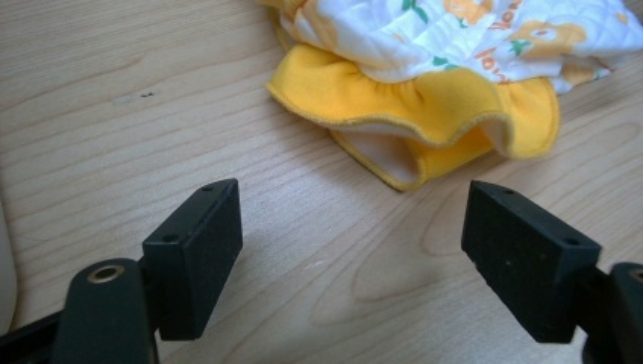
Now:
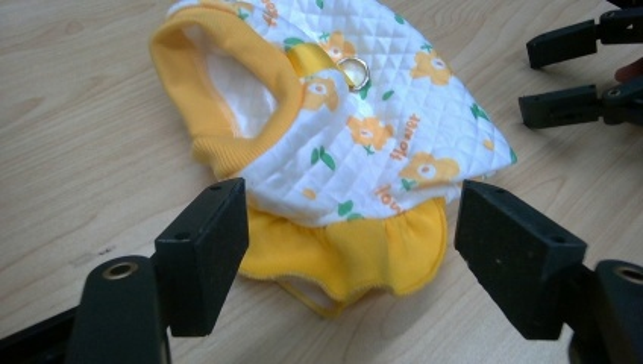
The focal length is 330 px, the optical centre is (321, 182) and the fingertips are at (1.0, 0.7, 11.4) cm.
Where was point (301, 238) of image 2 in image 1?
[379, 97]
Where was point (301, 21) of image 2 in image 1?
out of view
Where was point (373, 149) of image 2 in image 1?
[466, 23]
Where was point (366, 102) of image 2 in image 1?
out of view
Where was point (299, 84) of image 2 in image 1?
out of view
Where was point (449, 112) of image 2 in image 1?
out of view
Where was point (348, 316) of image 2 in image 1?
[430, 193]
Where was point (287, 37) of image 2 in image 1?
out of view
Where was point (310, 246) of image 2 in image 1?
[390, 104]
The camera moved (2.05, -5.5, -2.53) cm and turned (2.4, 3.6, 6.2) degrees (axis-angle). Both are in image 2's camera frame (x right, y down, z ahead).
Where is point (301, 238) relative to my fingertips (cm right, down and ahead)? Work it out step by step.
In image 1: (379, 97)
Lens distortion: small
With the camera's turn undone = (379, 97) rotated by (-2.4, -3.6, -6.2) degrees = (349, 108)
Shift in y = 108 - 238 = -130 px
Pixels from centre = 108 - 182 = -74 px
Depth = (focal length * move down - pixels from centre * move ahead) / shift = (330 * (-5.5) - (-74) * (-2.53)) / (-130) = (-1815 - 187.22) / (-130) = -2002.22 / (-130) = 15.4 cm
Right of the camera = (x - centre x) * depth / focal length = (301 - 321) * 15.4 / 330 = -0.9 cm
Down from the camera = (y - centre y) * depth / focal length = (238 - 182) * 15.4 / 330 = 2.6 cm
Offset = (right, down, depth) - fingertips = (-0.9, 2.6, 15.4) - (1.0, 0.7, 11.4) = (-1.9, 1.9, 4.0) cm
Between the fingers? no
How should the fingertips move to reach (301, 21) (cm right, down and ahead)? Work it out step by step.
In image 1: out of view, so can't triangulate
Estimated depth ~ 22.5 cm
Right of the camera = (x - centre x) * depth / focal length = (301 - 321) * 22.5 / 330 = -1.4 cm
Down from the camera = (y - centre y) * depth / focal length = (21 - 182) * 22.5 / 330 = -11.0 cm
Offset = (right, down, depth) - fingertips = (-1.4, -11.0, 22.5) - (1.0, 0.7, 11.4) = (-2.4, -11.7, 11.1) cm
Between the fingers? no
